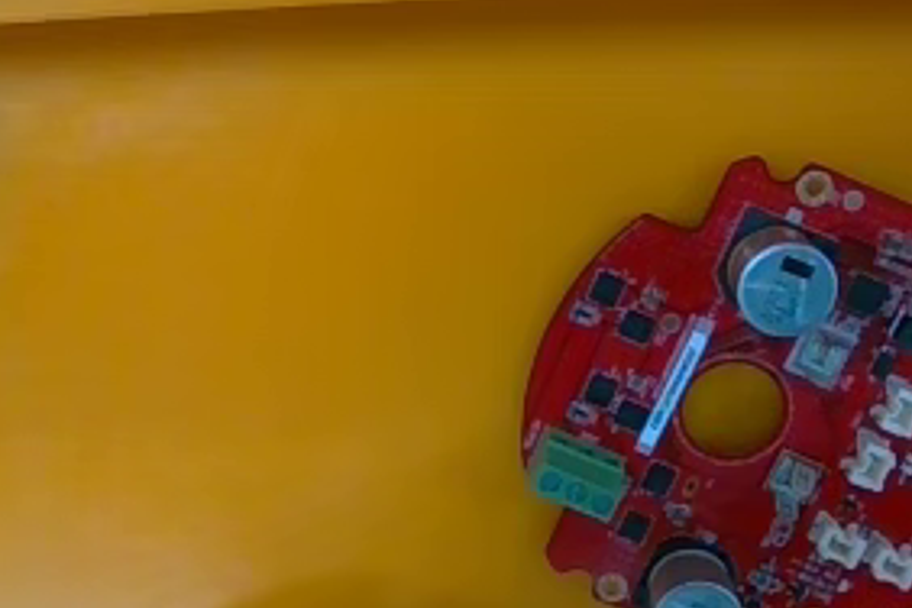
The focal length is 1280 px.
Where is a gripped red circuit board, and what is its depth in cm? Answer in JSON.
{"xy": [900, 438], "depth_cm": 22.9}
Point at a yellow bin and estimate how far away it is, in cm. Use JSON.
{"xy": [108, 124], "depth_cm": 21.8}
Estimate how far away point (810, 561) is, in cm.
23.9
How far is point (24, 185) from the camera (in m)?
0.222
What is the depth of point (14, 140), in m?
0.219
